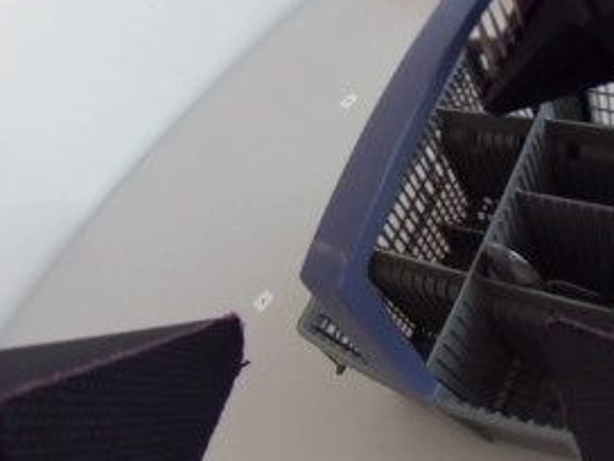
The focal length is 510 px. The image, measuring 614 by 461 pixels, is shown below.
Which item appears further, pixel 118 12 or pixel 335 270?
pixel 118 12

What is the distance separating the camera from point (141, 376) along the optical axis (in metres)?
0.074

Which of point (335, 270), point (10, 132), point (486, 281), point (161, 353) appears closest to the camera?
point (161, 353)

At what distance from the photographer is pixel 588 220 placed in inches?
8.64

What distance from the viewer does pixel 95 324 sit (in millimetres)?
564

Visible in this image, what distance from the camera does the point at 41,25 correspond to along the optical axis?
566 millimetres

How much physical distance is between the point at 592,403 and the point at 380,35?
0.570 metres

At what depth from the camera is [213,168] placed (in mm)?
602

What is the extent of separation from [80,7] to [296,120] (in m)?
0.338

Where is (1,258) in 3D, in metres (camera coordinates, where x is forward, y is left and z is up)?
(0.663, 0.457, -0.048)

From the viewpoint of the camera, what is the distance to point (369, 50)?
572 millimetres

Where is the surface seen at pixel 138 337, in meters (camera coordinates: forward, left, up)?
(0.081, 0.028, -0.018)

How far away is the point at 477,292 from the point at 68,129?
61.0 cm

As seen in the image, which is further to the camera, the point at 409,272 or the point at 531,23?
the point at 409,272

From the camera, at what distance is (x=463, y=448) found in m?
0.288

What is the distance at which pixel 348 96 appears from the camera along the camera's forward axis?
21.37 inches

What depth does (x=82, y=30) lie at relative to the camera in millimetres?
600

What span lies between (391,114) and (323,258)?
56mm

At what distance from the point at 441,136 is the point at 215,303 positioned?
0.881 ft

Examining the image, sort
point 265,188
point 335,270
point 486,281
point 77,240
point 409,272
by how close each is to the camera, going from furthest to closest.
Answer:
point 77,240 > point 265,188 > point 409,272 > point 486,281 > point 335,270

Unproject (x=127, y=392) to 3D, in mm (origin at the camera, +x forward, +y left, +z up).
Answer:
(70, 27, -24)

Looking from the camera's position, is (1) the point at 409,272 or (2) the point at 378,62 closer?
(1) the point at 409,272

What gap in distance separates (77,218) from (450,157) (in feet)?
1.925
